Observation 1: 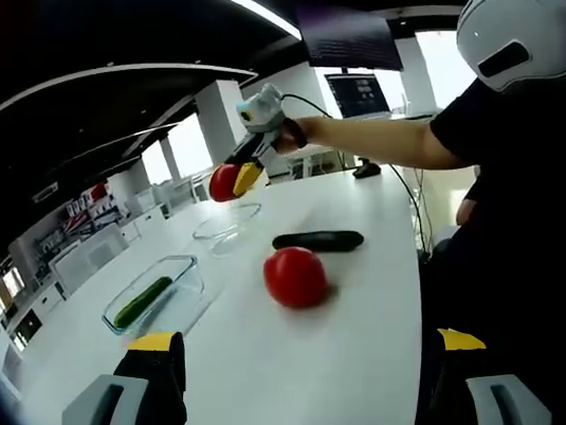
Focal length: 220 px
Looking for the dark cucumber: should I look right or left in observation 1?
left
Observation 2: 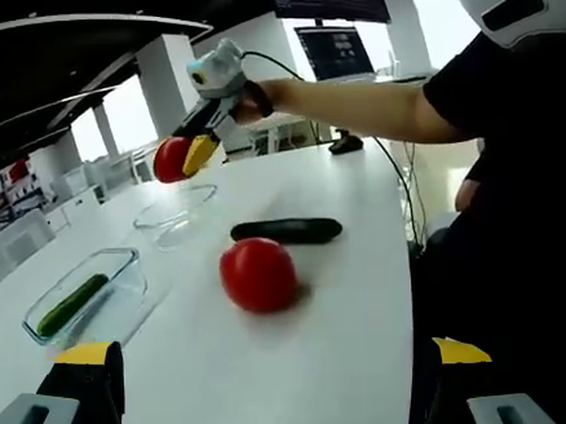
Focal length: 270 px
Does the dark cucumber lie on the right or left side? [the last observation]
left
